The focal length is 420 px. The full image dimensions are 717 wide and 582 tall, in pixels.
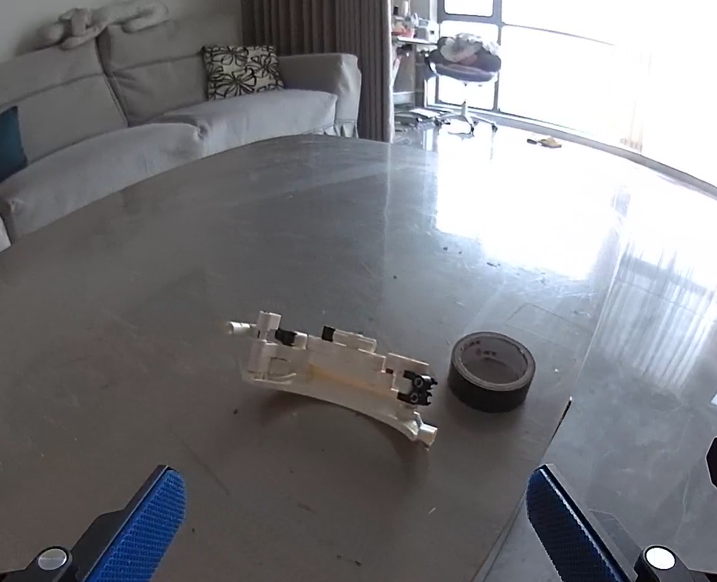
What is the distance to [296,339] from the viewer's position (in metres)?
0.229

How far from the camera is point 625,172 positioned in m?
2.468

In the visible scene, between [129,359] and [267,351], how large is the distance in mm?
114

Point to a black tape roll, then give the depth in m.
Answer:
[491,370], 0.221 m

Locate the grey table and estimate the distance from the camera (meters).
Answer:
[76,378], 0.235 meters

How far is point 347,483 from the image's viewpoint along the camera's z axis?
0.584ft

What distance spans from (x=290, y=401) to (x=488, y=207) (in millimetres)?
354

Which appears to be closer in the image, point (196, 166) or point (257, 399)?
point (257, 399)

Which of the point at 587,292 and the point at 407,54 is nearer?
the point at 587,292

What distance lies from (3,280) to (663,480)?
41.95 inches

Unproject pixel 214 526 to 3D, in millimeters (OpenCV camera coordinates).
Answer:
(-64, 101, 156)

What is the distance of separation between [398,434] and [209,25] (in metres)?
2.448

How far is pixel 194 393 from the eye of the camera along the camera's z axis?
0.741ft

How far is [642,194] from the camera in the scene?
2057 mm

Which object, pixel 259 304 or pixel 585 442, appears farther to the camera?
pixel 585 442

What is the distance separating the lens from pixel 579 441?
66.1cm

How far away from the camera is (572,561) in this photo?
0.070m

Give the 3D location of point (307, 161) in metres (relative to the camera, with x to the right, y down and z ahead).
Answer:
(-0.078, -0.206, 0.641)

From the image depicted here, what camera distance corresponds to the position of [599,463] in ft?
2.011
